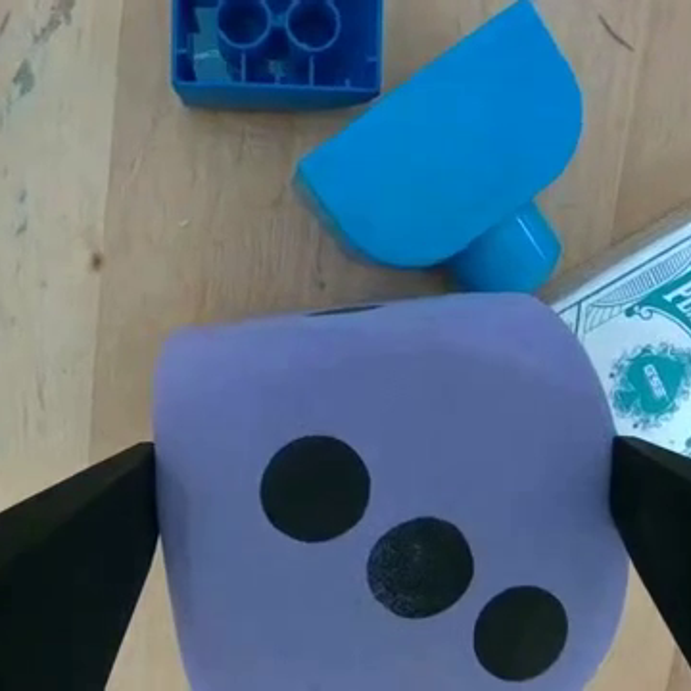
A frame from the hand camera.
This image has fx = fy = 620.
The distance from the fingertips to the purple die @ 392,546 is 1.5 centimetres.
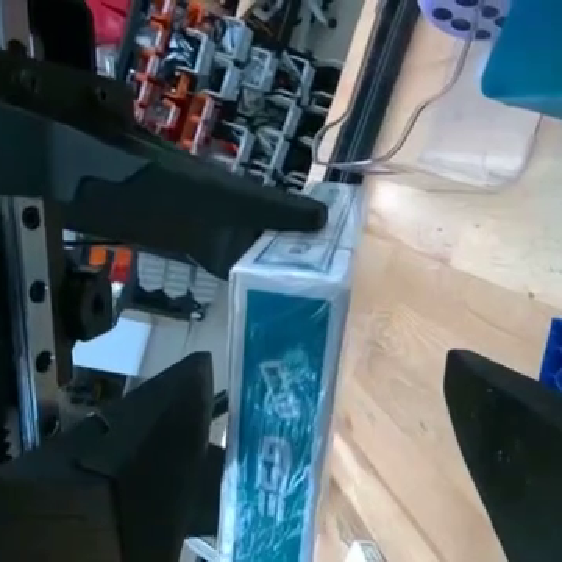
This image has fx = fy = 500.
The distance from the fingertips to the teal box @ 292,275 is 3.7 centimetres.
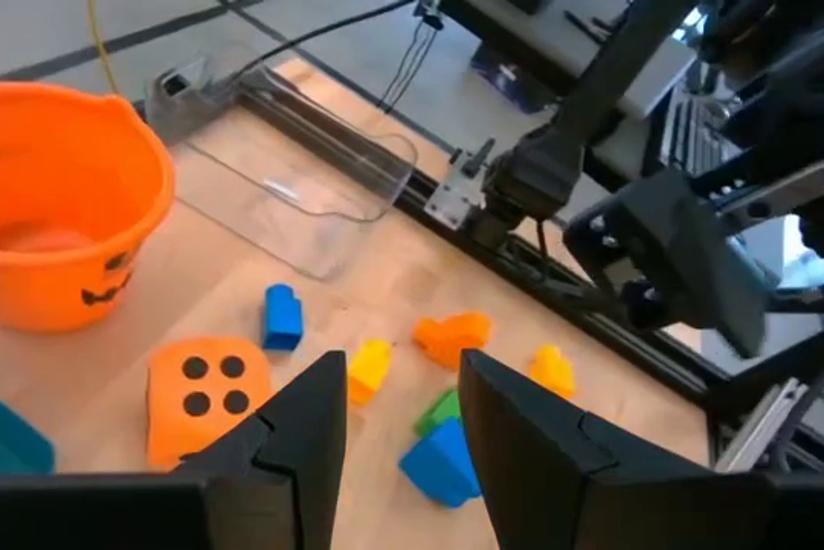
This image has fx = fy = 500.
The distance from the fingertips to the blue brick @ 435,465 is 31.5 centimetres.
